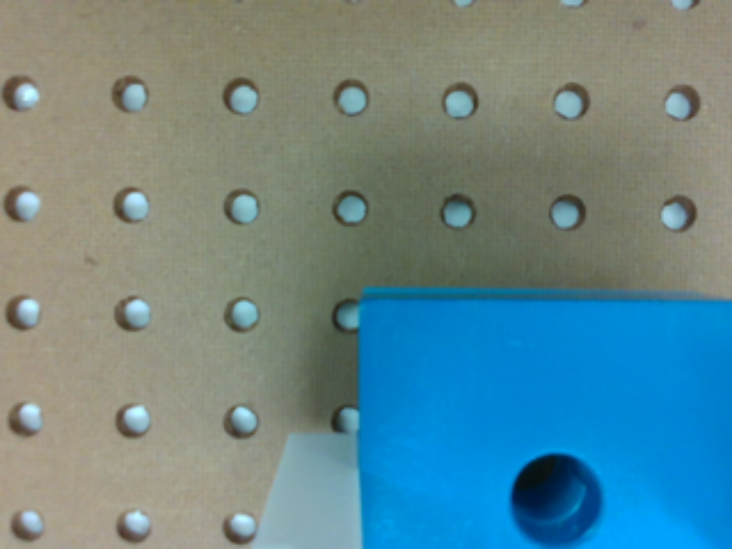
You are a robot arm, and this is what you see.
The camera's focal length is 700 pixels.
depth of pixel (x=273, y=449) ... 162mm.
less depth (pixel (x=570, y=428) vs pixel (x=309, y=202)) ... Pixel (x=570, y=428).
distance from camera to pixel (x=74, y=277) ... 160mm.
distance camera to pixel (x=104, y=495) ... 163mm.
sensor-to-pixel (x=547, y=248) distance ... 160mm.
